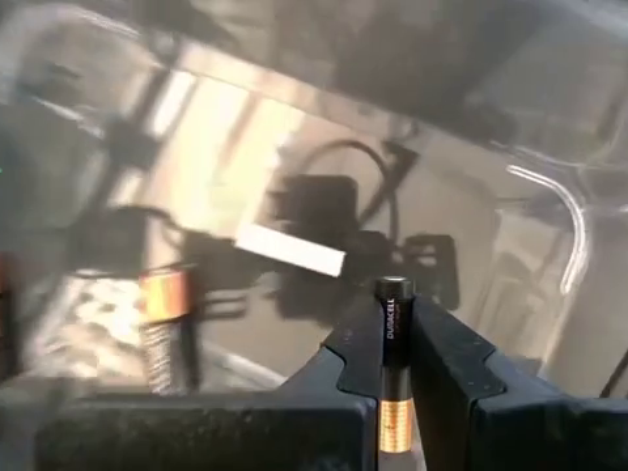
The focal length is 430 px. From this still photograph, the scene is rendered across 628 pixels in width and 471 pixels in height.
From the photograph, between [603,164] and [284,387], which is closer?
[284,387]

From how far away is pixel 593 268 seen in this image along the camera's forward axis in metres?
0.170

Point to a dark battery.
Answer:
(393, 347)

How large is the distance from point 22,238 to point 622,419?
0.609ft

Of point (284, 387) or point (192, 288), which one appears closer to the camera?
point (284, 387)

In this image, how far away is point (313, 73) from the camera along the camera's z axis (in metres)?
0.161

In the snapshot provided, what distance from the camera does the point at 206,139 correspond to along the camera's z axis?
16.1 centimetres

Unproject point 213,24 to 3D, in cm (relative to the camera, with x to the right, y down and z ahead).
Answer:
(-3.6, -7.8, 15.8)

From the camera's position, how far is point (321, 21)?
0.159 m

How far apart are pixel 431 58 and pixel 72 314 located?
168 millimetres

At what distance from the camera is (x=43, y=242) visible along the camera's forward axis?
16.2 centimetres

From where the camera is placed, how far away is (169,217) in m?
0.163

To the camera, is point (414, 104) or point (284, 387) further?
point (414, 104)

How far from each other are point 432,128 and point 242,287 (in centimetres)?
9.6

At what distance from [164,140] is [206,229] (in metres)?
0.036

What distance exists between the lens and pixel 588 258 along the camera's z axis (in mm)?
170

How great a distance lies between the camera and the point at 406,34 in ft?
0.527

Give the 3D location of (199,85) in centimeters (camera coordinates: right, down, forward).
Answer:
(-4.2, -5.5, 15.9)
